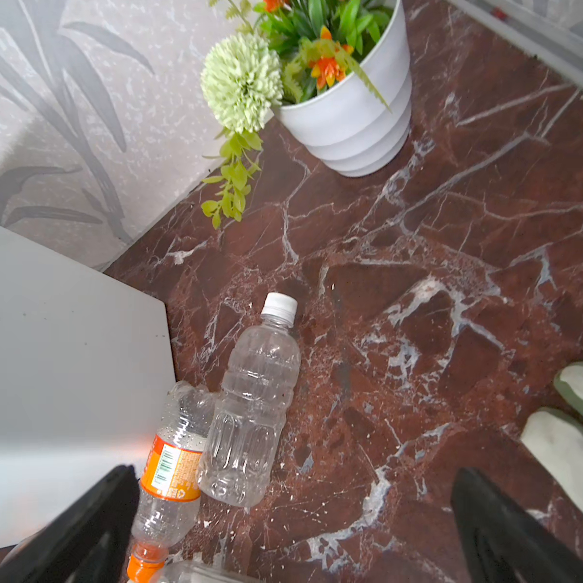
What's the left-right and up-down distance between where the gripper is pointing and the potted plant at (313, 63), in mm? 21 right, 121 up
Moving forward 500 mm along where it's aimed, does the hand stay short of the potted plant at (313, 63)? No
